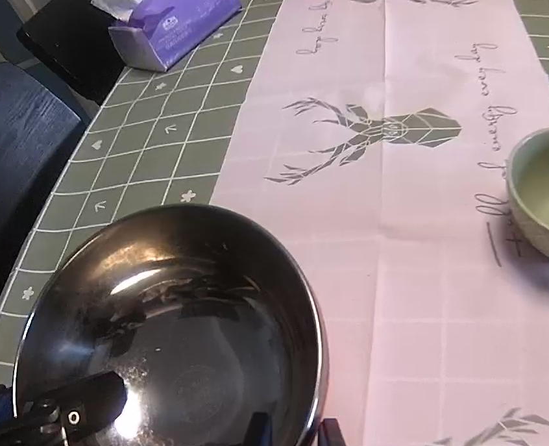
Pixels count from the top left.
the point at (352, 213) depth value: 35.5 cm
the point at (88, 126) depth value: 60.8 cm
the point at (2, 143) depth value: 50.6 cm
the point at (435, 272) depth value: 30.3 cm
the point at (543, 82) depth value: 39.0 cm
